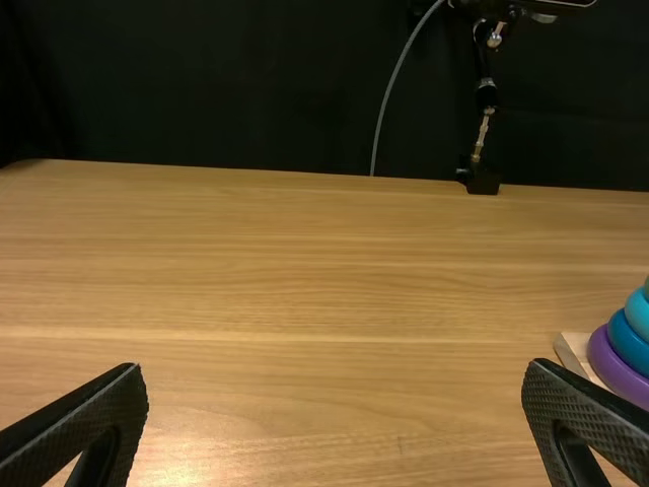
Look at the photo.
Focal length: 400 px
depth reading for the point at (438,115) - 0.68 m.
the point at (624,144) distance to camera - 0.72 m.
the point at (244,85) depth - 0.65 m.
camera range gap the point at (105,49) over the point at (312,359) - 0.33 m.
